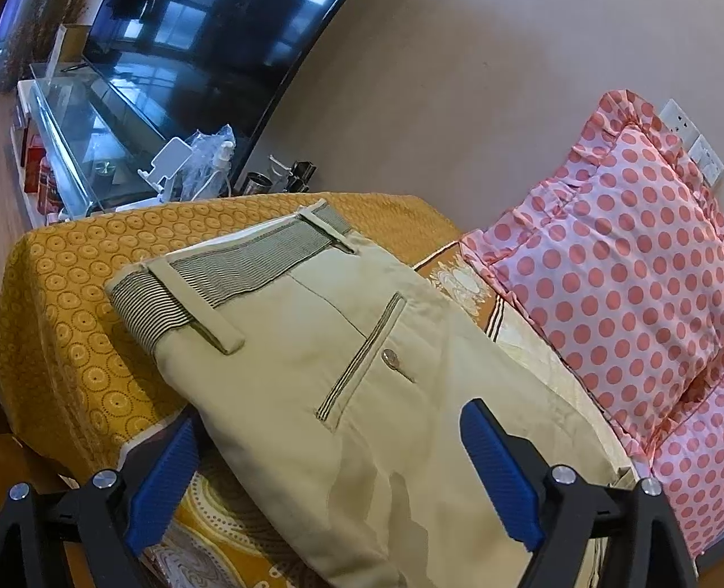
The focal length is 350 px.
Prompt: In three-dimensional space, how far apart are the spot at <208, 175> and the spot at <444, 195> (cm)? Write numbers in words.
Response: Forty-three centimetres.

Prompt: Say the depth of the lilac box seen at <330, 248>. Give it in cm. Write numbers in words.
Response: Not in this picture.

